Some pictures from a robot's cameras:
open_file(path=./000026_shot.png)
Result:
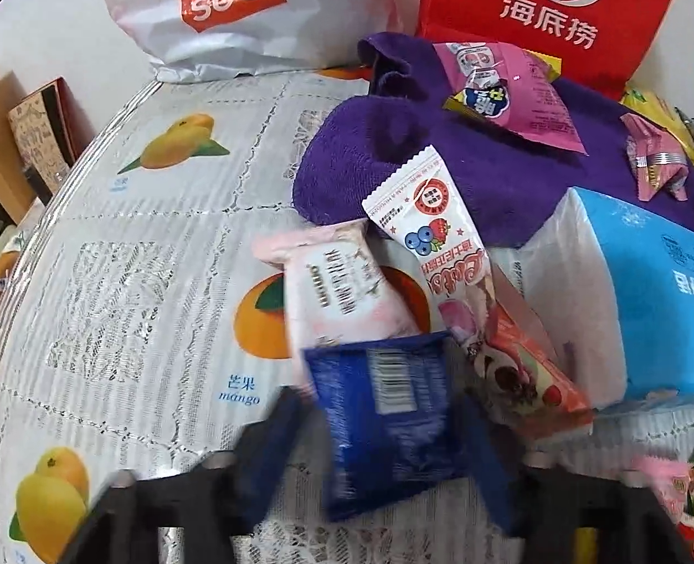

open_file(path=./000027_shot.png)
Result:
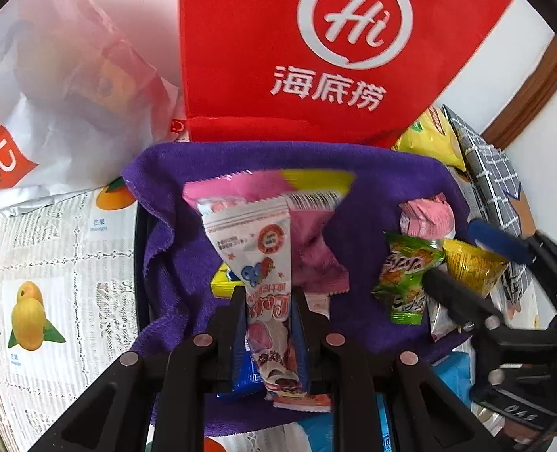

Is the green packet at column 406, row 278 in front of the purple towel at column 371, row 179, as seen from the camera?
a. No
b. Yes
b
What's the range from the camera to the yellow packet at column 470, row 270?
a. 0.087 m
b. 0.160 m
b
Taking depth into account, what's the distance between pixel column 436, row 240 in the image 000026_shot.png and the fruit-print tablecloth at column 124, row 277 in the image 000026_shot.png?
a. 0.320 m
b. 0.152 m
b
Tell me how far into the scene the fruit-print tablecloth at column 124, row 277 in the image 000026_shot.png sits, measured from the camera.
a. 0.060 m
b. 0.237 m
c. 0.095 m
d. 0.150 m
d
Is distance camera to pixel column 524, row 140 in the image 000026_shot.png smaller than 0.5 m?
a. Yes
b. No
a
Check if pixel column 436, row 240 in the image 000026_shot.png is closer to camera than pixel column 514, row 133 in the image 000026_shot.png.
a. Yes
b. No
a
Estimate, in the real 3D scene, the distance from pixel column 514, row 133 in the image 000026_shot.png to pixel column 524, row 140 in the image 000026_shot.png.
0.027 m
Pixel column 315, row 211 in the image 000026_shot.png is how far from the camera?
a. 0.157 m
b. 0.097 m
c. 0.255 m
a
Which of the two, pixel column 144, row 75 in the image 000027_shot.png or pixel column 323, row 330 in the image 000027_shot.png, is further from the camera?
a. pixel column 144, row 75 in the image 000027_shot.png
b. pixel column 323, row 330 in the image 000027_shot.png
a
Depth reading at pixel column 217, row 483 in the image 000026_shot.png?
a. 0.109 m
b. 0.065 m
b
